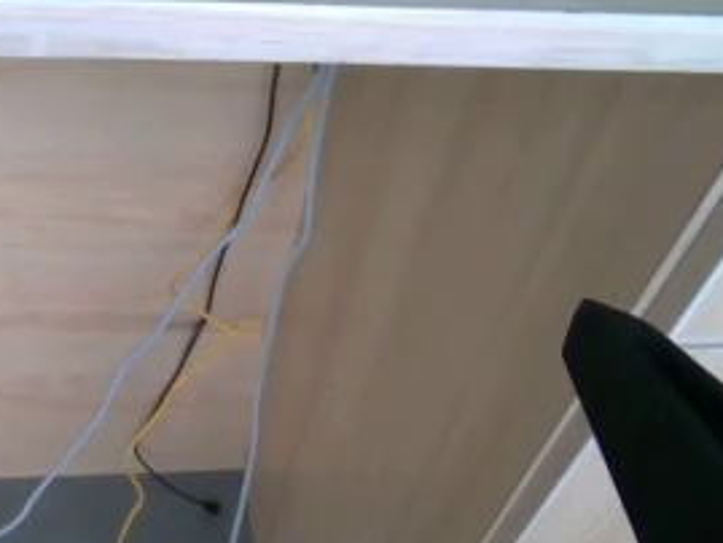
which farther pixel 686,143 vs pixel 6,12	pixel 686,143
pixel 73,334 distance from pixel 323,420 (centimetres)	32.5
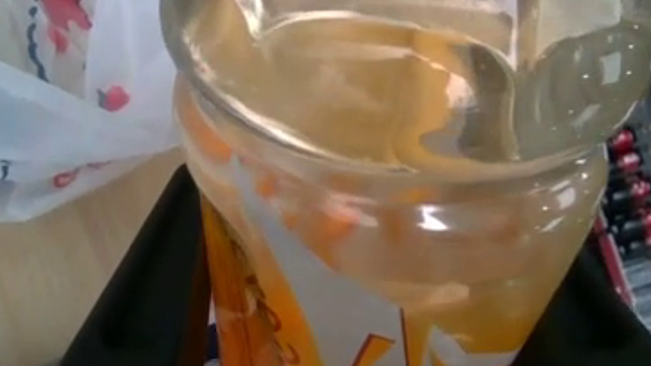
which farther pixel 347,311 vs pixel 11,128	pixel 11,128
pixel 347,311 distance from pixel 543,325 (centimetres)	2.8
